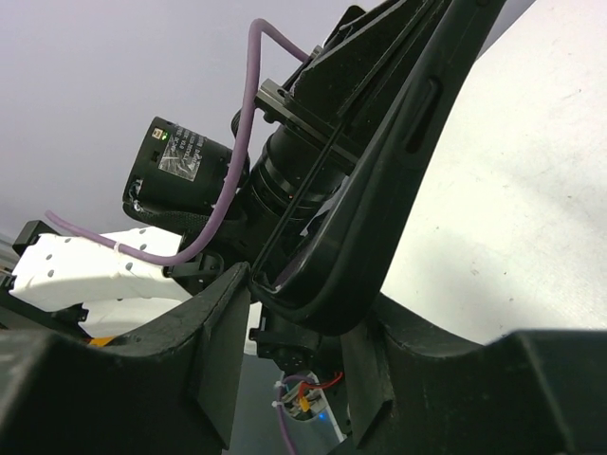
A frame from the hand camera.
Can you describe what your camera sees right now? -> Two dark gripper fingers reach in from the bottom and meet at the end of a long, glossy black object. Behind it is black and white robotic equipment with a purple cable looping around it. A pale, lightly marked surface fills the right side, and a plain grey area is at the upper left.
am i right that the spot at pixel (304, 209) is further from camera than the spot at pixel (162, 243) -> No
How far off is the spot at pixel (38, 142) from the spot at pixel (111, 109)? Measure in meters. -> 0.110 metres
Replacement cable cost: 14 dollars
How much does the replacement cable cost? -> The replacement cable costs 14 dollars.
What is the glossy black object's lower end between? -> Your two gripper fingers.
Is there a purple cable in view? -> Yes, a purple cable loops around the black equipment.
Tell me the distance from the camera to the point at (384, 199). Measure in meters. -> 0.087 metres
